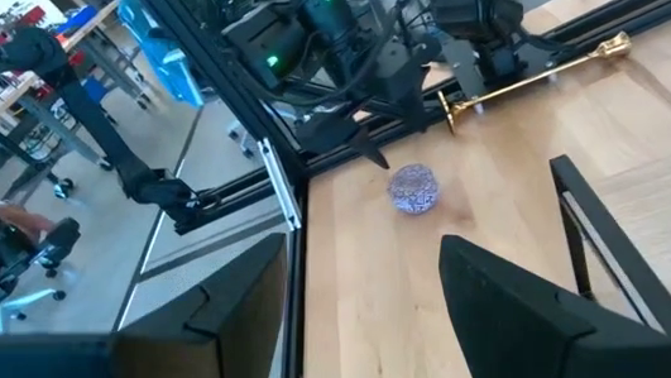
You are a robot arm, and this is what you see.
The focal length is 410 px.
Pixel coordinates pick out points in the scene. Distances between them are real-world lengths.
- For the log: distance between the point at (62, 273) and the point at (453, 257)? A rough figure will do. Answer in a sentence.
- In the real scene, the point at (62, 273) and the point at (453, 257) are separated by 3.7 metres, point to point.
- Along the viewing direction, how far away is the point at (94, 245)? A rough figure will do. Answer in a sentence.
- The range from the camera to the point at (94, 245) is 3.1 metres.
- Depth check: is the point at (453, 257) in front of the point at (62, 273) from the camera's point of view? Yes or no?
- Yes.
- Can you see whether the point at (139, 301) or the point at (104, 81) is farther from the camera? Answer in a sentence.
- Of the pair the point at (139, 301) and the point at (104, 81), the one farther out is the point at (104, 81).
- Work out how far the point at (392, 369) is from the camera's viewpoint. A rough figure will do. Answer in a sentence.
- The distance between the lens and the point at (392, 369) is 0.4 metres.
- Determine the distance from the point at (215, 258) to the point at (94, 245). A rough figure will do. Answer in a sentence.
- Measured point to point, the point at (215, 258) and the point at (94, 245) are 1.5 metres apart.
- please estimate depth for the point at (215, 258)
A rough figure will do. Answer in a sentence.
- The estimated depth of the point at (215, 258) from the camera is 2.2 metres.
